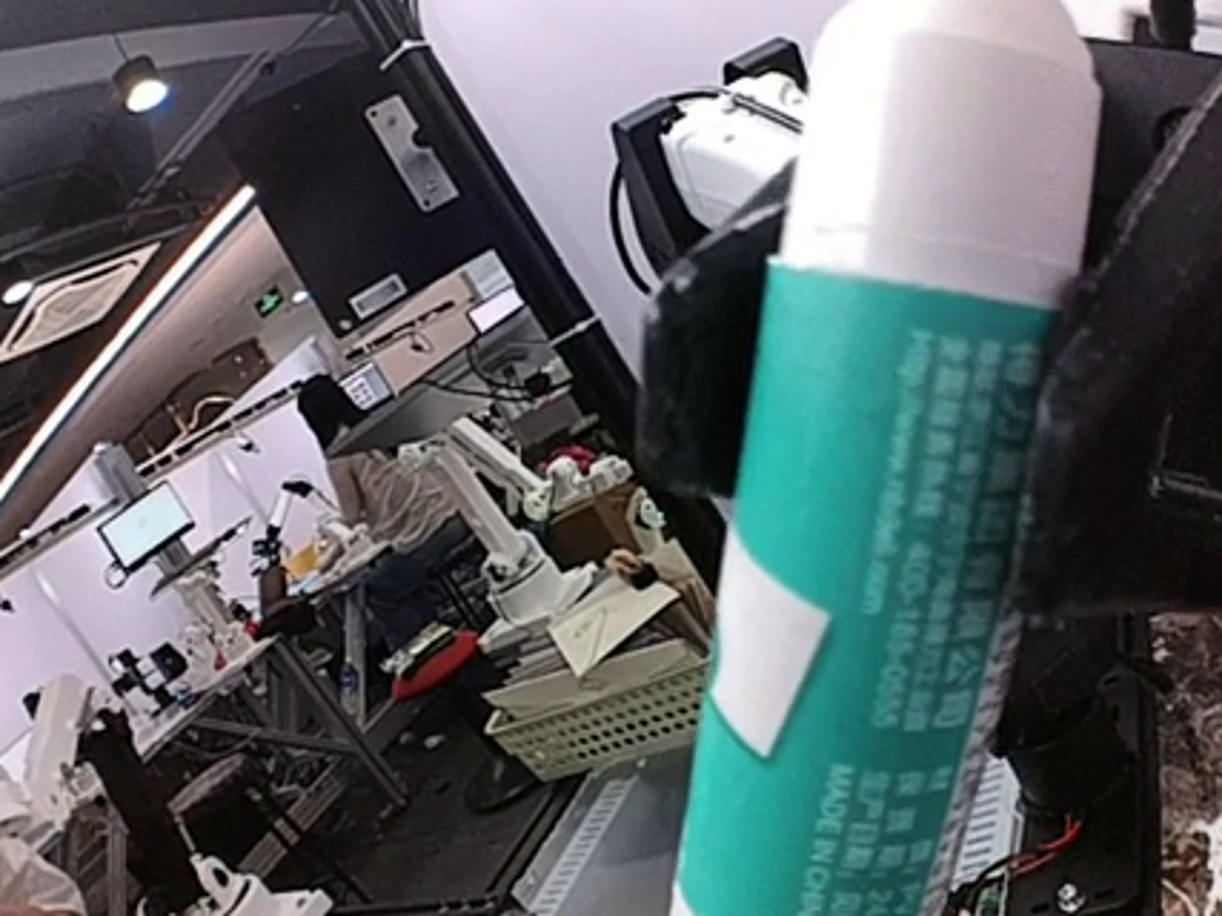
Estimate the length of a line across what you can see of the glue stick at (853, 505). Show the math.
True size ≈ 1.9 cm
Edge pixels: (739, 484), (1015, 536)
Size in the image = √((1015 - 739)² + (536 - 484)²) = 281 px
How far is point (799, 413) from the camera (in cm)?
6.2
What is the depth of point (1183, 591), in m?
0.089
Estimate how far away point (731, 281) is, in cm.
6.7
